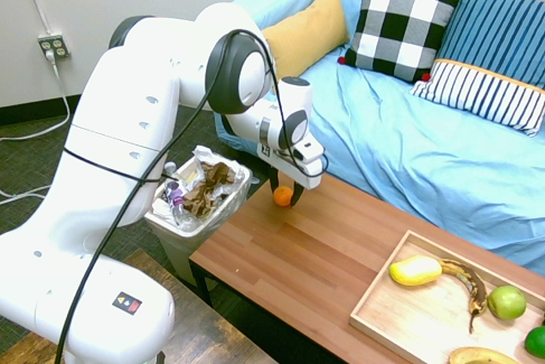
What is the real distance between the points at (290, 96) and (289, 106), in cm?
2.7
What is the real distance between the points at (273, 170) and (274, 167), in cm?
1.1
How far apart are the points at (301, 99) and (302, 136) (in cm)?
8.1
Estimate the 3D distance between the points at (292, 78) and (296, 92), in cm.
4.8
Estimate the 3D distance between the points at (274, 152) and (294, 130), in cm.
20.7
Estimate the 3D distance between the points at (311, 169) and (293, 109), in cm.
17.2
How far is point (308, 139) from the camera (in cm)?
109.3
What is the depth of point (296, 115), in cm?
96.6
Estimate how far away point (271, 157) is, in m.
1.178
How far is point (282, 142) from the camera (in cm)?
96.5
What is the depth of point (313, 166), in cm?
108.6
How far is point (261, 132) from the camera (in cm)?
97.1
